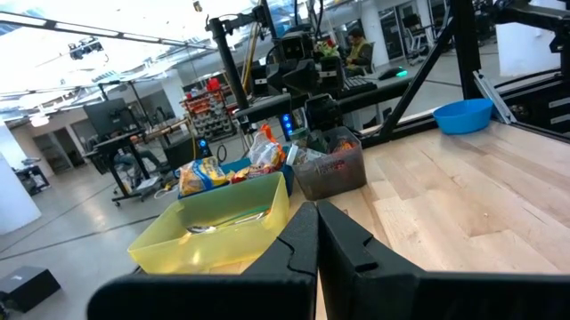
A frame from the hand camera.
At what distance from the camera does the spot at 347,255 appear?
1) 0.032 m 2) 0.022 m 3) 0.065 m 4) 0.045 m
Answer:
3
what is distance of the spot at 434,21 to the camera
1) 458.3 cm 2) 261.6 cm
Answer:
1
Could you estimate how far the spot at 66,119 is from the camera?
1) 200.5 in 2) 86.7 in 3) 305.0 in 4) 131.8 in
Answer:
1
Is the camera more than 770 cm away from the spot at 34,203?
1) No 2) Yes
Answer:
1
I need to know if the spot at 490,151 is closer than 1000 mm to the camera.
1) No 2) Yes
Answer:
2
